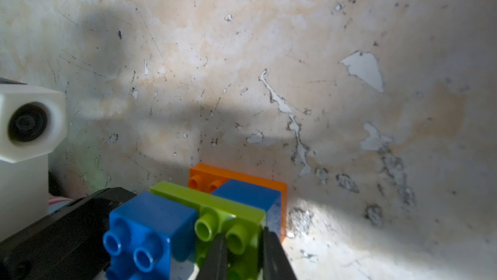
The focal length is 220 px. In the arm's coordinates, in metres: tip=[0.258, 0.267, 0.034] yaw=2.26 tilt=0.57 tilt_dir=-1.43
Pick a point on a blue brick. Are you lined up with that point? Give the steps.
Blue brick: at (150, 238)
Where the gripper would land: (239, 245)
Offset right in the picture ≈ -0.026 m
Offset up in the picture ≈ 0.009 m
Picture right, in the arm's axes = (cos(yaw), sin(yaw)) = (cos(2.26), sin(2.26)) = (-0.636, 0.772)
Picture up, in the arm's axes = (-sin(yaw), cos(yaw)) = (-0.772, -0.636)
Move = offset right × picture right + offset up × picture up = -0.026 × (-0.636, 0.772) + 0.009 × (-0.772, -0.636) = (0.010, -0.026) m
New position = tip + move = (0.258, 0.267) + (0.010, -0.026) = (0.268, 0.241) m
Distance to move = √(0.010² + (-0.026)²) = 0.028 m
Lined up (within 0.02 m)? 0.028 ≥ 0.02, so no
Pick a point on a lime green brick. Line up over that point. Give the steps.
Lime green brick: at (226, 217)
Where the gripper would land: (239, 245)
Offset right in the picture ≈ -0.002 m
Offset up in the picture ≈ 0.016 m
Picture right, in the arm's axes = (cos(yaw), sin(yaw)) = (cos(2.26), sin(2.26)) = (-0.636, 0.772)
Picture up, in the arm's axes = (-sin(yaw), cos(yaw)) = (-0.772, -0.636)
Move = offset right × picture right + offset up × picture up = -0.002 × (-0.636, 0.772) + 0.016 × (-0.772, -0.636) = (-0.011, -0.012) m
New position = tip + move = (0.258, 0.267) + (-0.011, -0.012) = (0.247, 0.255) m
Distance to move = √((-0.011)² + (-0.012)²) = 0.016 m
Lined up before the move (within 0.02 m)? 0.016 < 0.02, so yes
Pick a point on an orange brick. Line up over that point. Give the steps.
Orange brick: at (207, 177)
Where the gripper would land: (239, 245)
Offset right in the picture ≈ -0.031 m
Offset up in the picture ≈ 0.015 m
Picture right, in the arm's axes = (cos(yaw), sin(yaw)) = (cos(2.26), sin(2.26)) = (-0.636, 0.772)
Picture up, in the arm's axes = (-sin(yaw), cos(yaw)) = (-0.772, -0.636)
Move = offset right × picture right + offset up × picture up = -0.031 × (-0.636, 0.772) + 0.015 × (-0.772, -0.636) = (0.008, -0.033) m
New position = tip + move = (0.258, 0.267) + (0.008, -0.033) = (0.266, 0.234) m
Distance to move = √(0.008² + (-0.033)²) = 0.034 m
Lined up before the move (within 0.02 m)? 0.034 ≥ 0.02, so no
